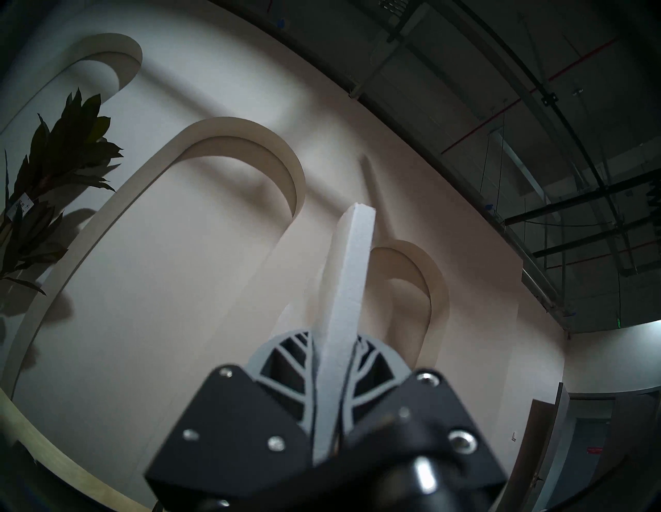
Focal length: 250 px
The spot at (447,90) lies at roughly 284 centimetres from the camera.
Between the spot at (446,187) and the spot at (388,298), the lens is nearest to the spot at (388,298).
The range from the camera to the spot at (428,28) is 220 centimetres.
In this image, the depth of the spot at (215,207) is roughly 145 centimetres.
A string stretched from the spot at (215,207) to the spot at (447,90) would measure 313 centimetres.
